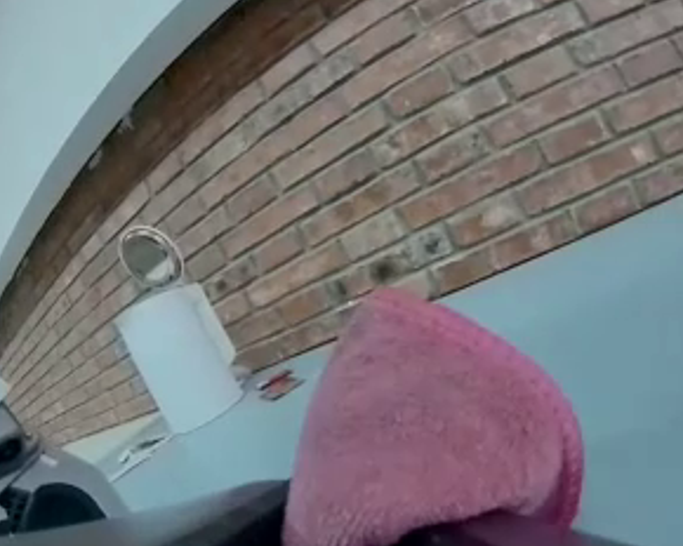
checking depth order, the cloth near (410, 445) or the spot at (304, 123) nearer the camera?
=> cloth near (410, 445)
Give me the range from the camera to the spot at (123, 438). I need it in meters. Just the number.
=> 0.714
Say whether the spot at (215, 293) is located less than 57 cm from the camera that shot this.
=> No.
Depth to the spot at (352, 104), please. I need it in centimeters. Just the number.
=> 57.9
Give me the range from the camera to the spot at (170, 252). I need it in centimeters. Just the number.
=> 57.6
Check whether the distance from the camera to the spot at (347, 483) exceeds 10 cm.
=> No.
